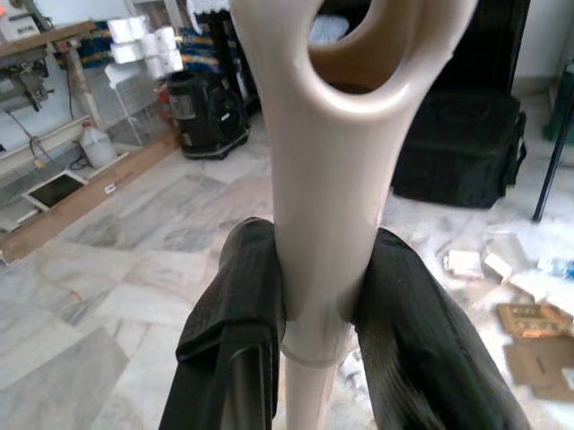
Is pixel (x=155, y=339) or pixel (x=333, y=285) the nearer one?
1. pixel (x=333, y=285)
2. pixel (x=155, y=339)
1. pixel (x=333, y=285)
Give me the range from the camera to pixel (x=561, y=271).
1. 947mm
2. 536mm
1. 947mm
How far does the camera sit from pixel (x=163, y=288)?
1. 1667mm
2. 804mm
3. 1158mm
3. 1158mm
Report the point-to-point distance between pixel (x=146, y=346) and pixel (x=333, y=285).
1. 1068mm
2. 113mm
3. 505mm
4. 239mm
1. 1068mm
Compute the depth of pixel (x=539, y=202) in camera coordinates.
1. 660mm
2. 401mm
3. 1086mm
3. 1086mm
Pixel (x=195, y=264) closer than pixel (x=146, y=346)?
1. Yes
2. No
2. No
